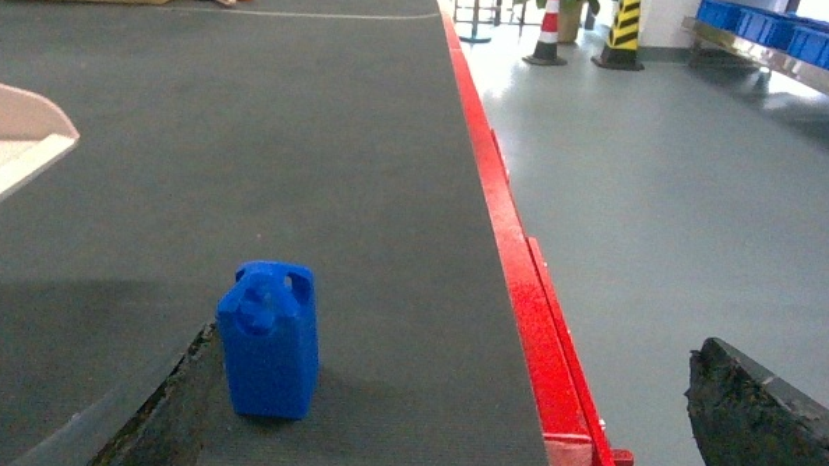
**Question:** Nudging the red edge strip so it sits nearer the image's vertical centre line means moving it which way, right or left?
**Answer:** left

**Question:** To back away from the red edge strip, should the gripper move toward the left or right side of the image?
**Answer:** left

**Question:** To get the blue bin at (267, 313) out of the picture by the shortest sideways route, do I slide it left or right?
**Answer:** left

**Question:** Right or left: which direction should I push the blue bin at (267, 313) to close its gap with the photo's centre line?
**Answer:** right

